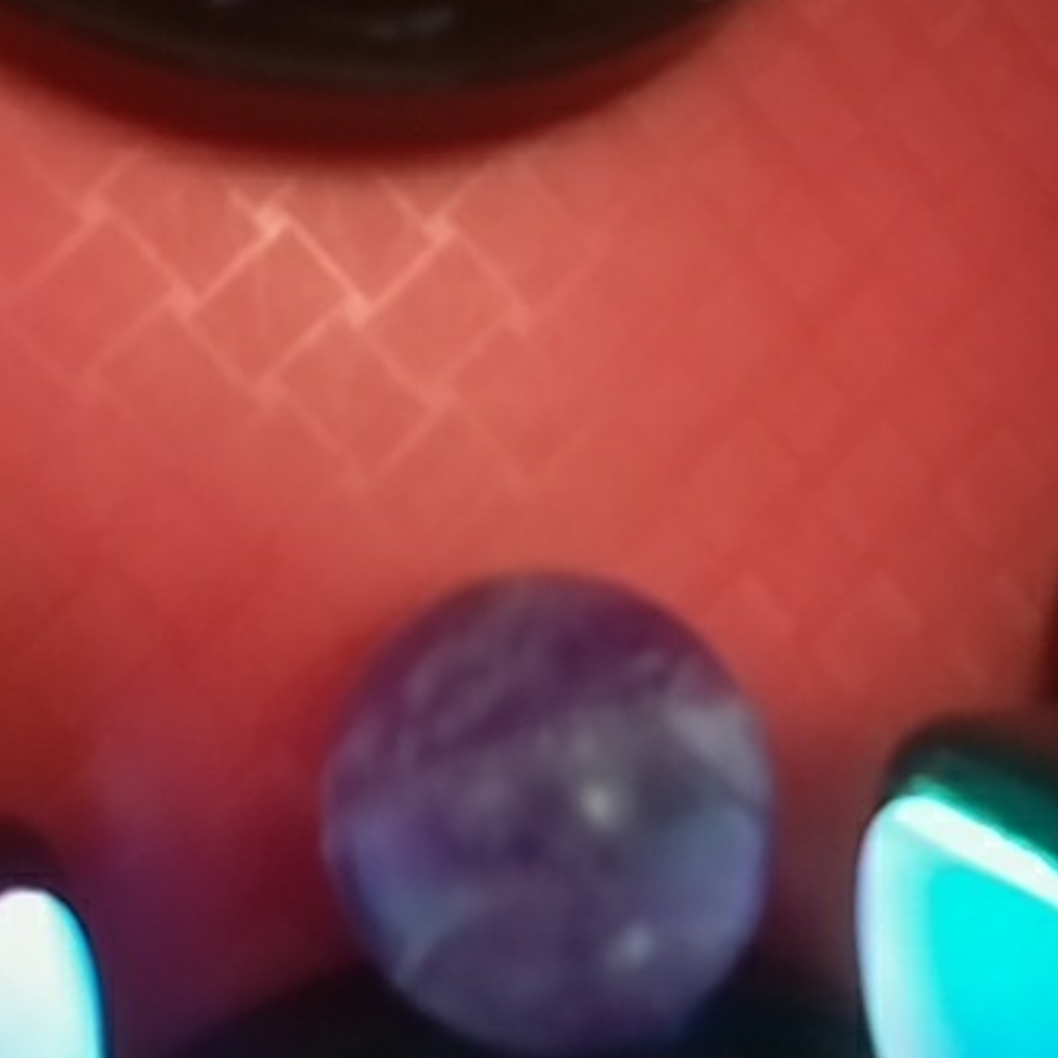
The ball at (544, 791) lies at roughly 5.1cm from the camera.
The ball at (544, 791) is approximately 2.4cm in width.
